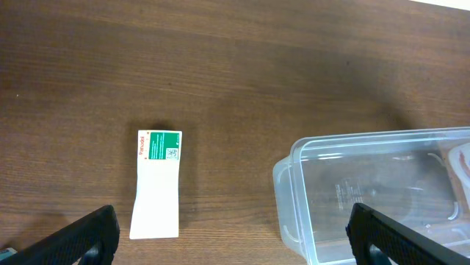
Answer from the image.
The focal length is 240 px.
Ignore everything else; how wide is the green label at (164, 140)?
About 3.3 centimetres.
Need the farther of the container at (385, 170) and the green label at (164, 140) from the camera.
The container.
